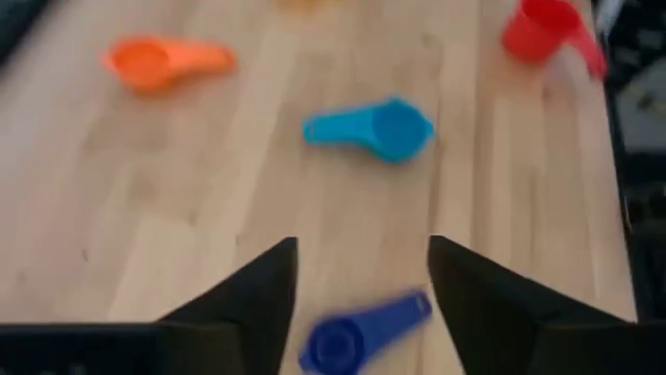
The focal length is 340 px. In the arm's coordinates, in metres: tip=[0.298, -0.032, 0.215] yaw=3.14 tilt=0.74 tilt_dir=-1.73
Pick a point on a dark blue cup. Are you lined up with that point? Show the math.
Dark blue cup: at (358, 335)
Spot straight below the gripper: (314, 299)
Error right in the picture ≈ 0.036 m
Error up in the picture ≈ -0.030 m
Picture right, in the arm's axes = (cos(yaw), sin(yaw)) = (cos(3.14), sin(3.14)) = (-1.000, 0.002)
Picture up, in the arm's axes = (-sin(yaw), cos(yaw)) = (-0.002, -1.000)
Move = error right × picture right + error up × picture up = 0.036 × (-1.000, 0.002) + (-0.030) × (-0.002, -1.000) = (-0.036, 0.030) m
Target = tip + move = (0.298, -0.032) + (-0.036, 0.030) = (0.262, -0.002) m
Distance to move = √((-0.036)² + 0.030²) = 0.047 m
Lined up (within 0.02 m)? 0.047 ≥ 0.02, so no
